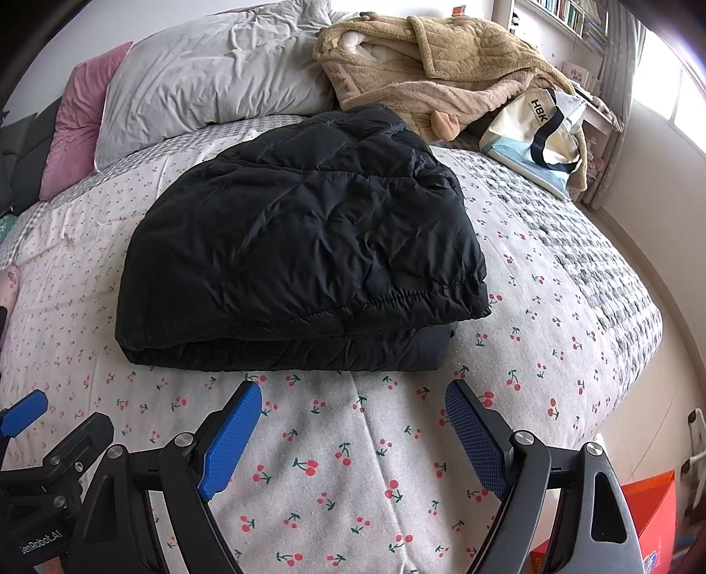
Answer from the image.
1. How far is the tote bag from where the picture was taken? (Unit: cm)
49.9 cm
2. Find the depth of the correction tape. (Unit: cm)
I can't answer that: there isn't a correction tape in the photo.
